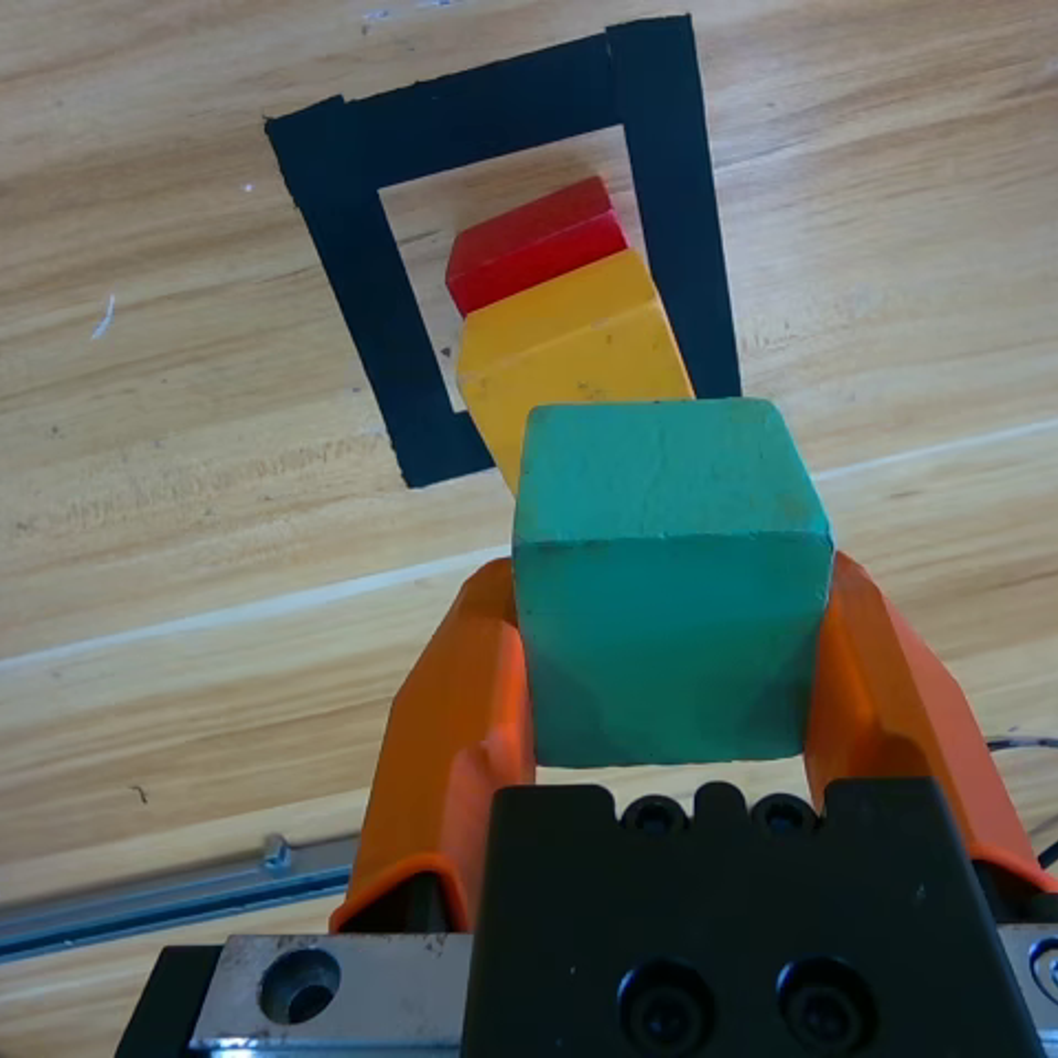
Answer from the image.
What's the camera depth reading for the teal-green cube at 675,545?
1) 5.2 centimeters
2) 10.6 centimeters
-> 2
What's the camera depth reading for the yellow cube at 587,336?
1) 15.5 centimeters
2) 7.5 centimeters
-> 1
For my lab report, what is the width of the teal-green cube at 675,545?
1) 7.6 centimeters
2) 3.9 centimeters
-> 2
